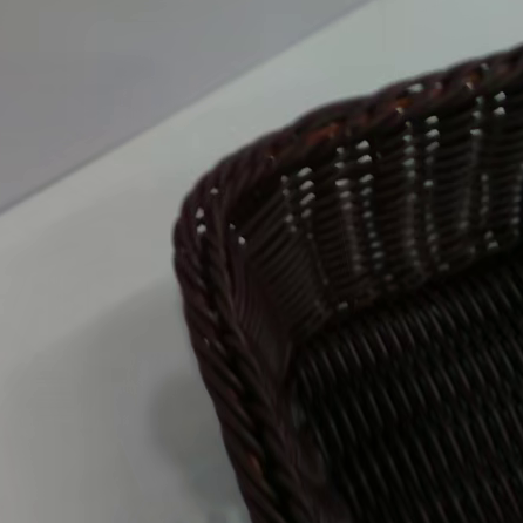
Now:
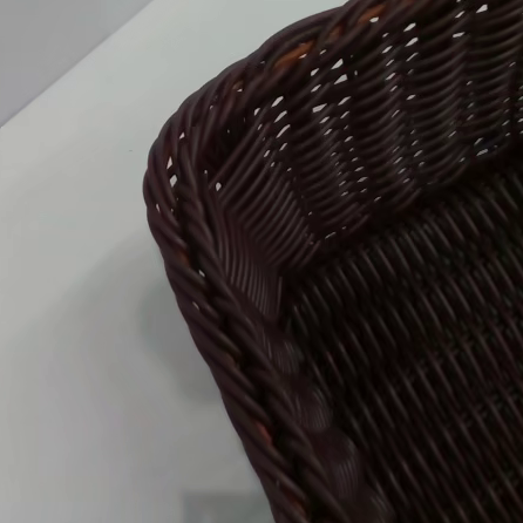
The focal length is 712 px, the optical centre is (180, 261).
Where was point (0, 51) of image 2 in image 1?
[126, 81]
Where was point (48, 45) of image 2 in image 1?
[167, 84]
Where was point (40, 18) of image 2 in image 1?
[166, 58]
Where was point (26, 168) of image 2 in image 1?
[126, 191]
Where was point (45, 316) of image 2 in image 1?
[124, 326]
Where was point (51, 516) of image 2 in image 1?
[102, 516]
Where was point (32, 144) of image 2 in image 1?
[135, 171]
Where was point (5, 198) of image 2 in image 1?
[102, 215]
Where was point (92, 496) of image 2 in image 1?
[145, 503]
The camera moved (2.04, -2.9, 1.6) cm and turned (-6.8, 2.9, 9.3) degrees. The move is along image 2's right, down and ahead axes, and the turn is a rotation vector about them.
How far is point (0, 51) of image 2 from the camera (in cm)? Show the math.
Match in image 1: (126, 81)
Lens distortion: small
Corrected for the turn = (126, 81) rotated by (6.8, -2.9, -9.3) degrees = (50, 2)
Parallax in x = 50 - 0 = 50 px
Pixels from centre = 50 - 180 = -130 px
Depth = (focal length × move right - pixels from centre × move ahead) / parallax = (712 × 2.04 - (-130) × 1.6) / 50 = (1452.48 - (-208)) / 50 = 1660.48 / 50 = 33.2 cm
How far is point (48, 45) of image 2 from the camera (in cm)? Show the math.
Match in image 1: (167, 84)
Lens distortion: small
Corrected for the turn = (167, 84) rotated by (6.8, -2.9, -9.3) degrees = (93, -2)
Parallax in y = -2 - 45 = -47 px
Pixels from centre = -2 - 261 = -263 px
Depth = (focal length × move down - pixels from centre × move ahead) / parallax = (712 × (-2.9) - (-263) × 1.6) / (-47) = (-2064.8 - (-420.8)) / (-47) = -1644 / (-47) = 35.0 cm
